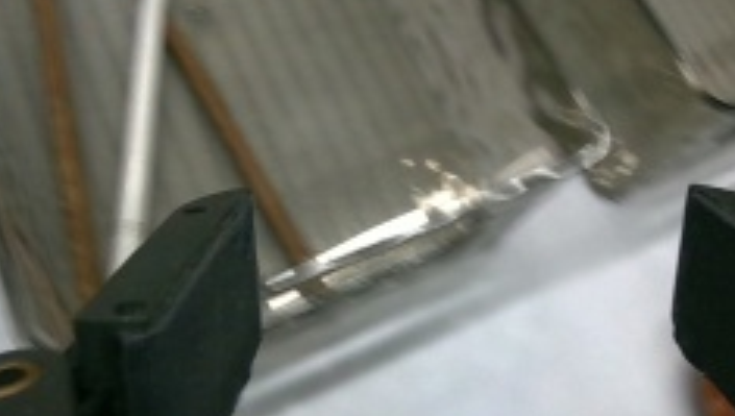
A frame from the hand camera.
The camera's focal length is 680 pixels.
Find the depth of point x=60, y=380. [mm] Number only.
68
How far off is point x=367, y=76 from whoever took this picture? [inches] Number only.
10.7
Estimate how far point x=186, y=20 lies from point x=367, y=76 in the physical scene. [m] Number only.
0.074
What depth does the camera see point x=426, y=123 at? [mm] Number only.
267
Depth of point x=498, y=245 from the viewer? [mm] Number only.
255
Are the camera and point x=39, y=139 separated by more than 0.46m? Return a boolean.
false
